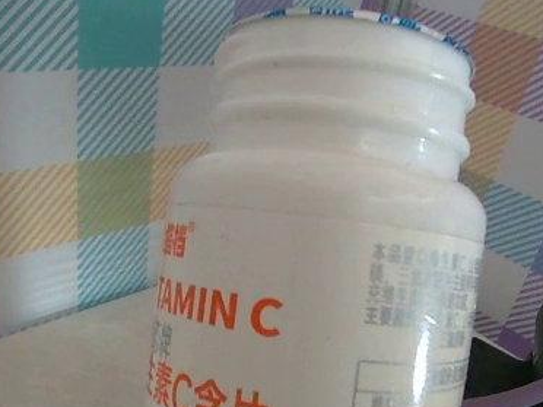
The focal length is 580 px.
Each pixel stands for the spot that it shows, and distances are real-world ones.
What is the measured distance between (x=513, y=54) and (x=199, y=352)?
715mm

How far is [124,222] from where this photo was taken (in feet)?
2.060

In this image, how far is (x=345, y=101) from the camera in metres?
0.067

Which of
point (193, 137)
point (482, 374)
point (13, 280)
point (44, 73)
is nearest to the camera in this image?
point (482, 374)

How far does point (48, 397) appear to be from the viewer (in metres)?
0.498

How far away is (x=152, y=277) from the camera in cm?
68.9

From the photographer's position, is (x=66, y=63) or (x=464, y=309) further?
(x=66, y=63)

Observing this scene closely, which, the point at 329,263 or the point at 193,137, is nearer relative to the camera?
the point at 329,263

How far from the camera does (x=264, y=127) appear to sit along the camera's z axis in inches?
2.74

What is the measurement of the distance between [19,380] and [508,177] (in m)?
0.596

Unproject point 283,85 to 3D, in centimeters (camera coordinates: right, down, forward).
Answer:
(0.2, -1.4, 6.9)

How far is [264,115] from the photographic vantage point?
0.069 meters

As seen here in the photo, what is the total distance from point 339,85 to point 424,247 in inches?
0.83

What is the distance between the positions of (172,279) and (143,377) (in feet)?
1.654

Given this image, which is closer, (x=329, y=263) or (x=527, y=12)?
(x=329, y=263)

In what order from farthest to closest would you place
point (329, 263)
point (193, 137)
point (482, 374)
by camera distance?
point (193, 137) > point (482, 374) > point (329, 263)

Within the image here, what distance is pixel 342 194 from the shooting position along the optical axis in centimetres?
6.4

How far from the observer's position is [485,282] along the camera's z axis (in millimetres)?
762

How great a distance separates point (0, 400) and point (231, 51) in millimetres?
507

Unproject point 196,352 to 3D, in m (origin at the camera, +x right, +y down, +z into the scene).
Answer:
(-0.009, 0.018, 0.067)

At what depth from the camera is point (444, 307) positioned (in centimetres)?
6.8

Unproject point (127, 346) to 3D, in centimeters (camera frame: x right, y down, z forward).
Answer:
(-14.6, 14.5, 57.4)
